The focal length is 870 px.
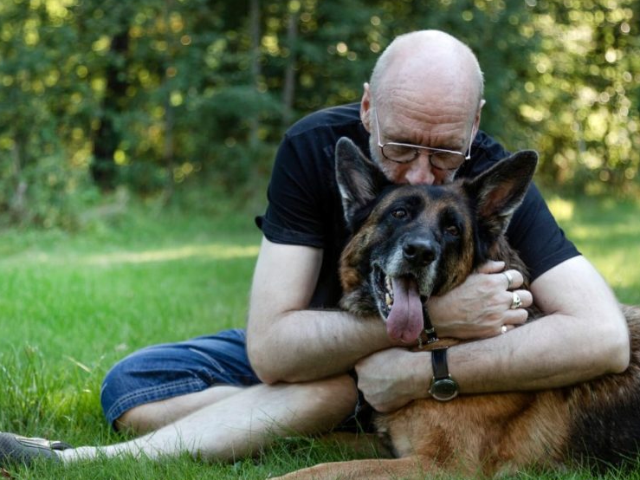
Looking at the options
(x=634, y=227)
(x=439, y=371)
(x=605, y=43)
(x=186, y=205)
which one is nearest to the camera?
(x=439, y=371)

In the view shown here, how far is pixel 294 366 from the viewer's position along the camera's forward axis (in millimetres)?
3739

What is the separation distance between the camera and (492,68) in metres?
16.5

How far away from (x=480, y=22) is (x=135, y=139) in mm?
7022

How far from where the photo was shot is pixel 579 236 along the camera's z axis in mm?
11822

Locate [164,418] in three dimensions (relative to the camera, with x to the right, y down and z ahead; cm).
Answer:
(-74, 84, 415)

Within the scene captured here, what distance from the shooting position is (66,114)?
17285 mm

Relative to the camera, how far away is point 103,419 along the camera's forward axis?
4299 mm

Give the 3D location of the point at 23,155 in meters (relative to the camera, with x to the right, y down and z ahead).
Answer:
(-4.69, -1.34, 13.86)

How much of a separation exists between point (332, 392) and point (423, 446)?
52 cm

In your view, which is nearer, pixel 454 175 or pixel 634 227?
pixel 454 175

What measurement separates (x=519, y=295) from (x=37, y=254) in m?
8.72

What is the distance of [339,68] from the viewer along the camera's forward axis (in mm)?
16575

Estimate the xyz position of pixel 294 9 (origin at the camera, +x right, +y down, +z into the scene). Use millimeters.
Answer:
(-480, -4398, 16665)

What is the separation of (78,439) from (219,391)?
2.25 ft

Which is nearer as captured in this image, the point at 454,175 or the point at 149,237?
the point at 454,175

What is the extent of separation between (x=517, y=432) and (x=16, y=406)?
235cm

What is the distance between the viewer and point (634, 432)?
3.48 meters

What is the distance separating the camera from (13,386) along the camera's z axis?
4.26 meters

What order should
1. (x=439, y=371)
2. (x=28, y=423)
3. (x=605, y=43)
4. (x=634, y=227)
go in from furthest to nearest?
(x=605, y=43)
(x=634, y=227)
(x=28, y=423)
(x=439, y=371)

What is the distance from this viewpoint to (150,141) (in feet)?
59.8

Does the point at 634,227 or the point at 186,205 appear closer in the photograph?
the point at 634,227

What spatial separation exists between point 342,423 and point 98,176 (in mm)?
14647
